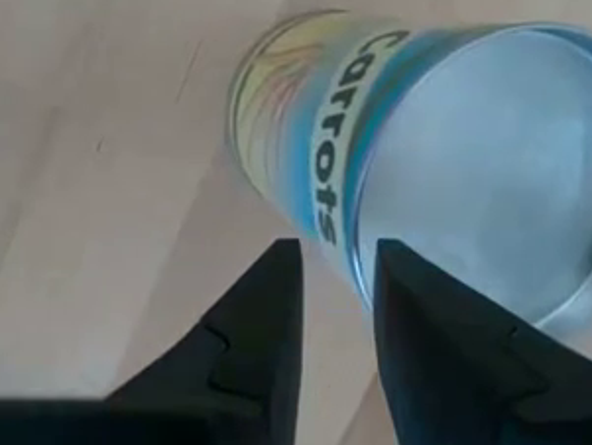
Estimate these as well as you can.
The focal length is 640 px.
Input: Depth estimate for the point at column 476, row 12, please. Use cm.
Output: Around 21 centimeters.
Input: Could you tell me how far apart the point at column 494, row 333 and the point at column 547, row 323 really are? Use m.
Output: Around 0.07 meters.
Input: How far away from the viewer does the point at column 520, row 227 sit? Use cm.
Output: Around 13 centimeters.
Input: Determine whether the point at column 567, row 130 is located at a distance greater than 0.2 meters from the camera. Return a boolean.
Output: False
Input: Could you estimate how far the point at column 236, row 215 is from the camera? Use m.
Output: Around 0.21 meters.
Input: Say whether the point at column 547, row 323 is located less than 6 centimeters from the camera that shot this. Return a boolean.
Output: False
